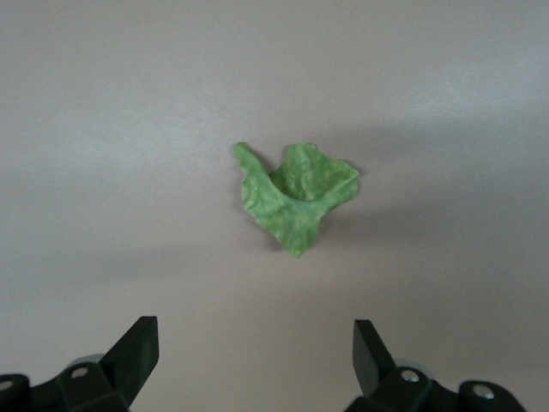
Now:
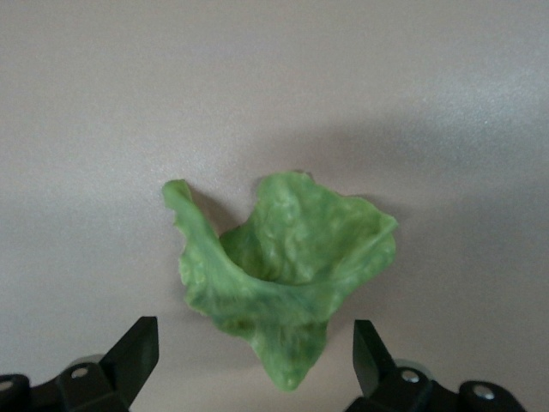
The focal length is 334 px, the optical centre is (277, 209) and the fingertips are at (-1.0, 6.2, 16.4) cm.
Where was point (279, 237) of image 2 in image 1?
[297, 177]
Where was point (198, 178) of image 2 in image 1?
[253, 142]
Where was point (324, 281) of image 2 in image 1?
[320, 200]
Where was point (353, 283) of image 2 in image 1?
[334, 202]
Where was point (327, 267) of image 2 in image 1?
[321, 193]
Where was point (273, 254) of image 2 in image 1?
[293, 186]
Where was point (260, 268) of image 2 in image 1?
[286, 192]
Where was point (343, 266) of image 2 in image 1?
[330, 193]
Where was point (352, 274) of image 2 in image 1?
[333, 197]
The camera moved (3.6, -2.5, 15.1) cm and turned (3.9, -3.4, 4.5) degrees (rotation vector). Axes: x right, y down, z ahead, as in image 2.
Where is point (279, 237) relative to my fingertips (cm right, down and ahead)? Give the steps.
In image 1: (297, 177)
Lens distortion: small
Corrected for the turn = (297, 177) rotated by (-3.9, 3.4, -4.5) degrees = (315, 197)
Parallax in y = 197 - 237 = -40 px
Pixels from centre = 197 - 209 = -12 px
Depth = (focal length * move down - pixels from centre * move ahead) / parallax = (334 * (-2.5) - (-12) * 15.1) / (-40) = (-835 - (-181.2)) / (-40) = -653.8 / (-40) = 16.3 cm
Right of the camera = (x - centre x) * depth / focal length = (279 - 277) * 16.3 / 334 = 0.1 cm
Down from the camera = (y - centre y) * depth / focal length = (237 - 209) * 16.3 / 334 = 1.4 cm
From the fingertips = (right, down, depth) - fingertips = (0.1, 1.4, 16.3) - (-1.0, 6.2, 16.4) = (1.1, -4.8, -0.1) cm
Between the fingers? no
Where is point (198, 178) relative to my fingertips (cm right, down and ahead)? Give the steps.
In image 1: (253, 142)
Lens distortion: small
Corrected for the turn = (253, 142) rotated by (-3.9, 3.4, -4.5) degrees = (269, 167)
Parallax in x = 269 - 198 = 71 px
Pixels from centre = 269 - 277 = -8 px
Depth = (focal length * move right - pixels from centre * move ahead) / parallax = (334 * 3.6 - (-8) * 15.1) / 71 = (1202.4 - (-120.8)) / 71 = 1323.2 / 71 = 18.6 cm
Right of the camera = (x - centre x) * depth / focal length = (198 - 277) * 18.6 / 334 = -4.4 cm
Down from the camera = (y - centre y) * depth / focal length = (178 - 209) * 18.6 / 334 = -1.7 cm
From the fingertips = (right, down, depth) - fingertips = (-4.4, -1.7, 18.6) - (-1.0, 6.2, 16.4) = (-3.4, -7.9, 2.2) cm
Between the fingers? no
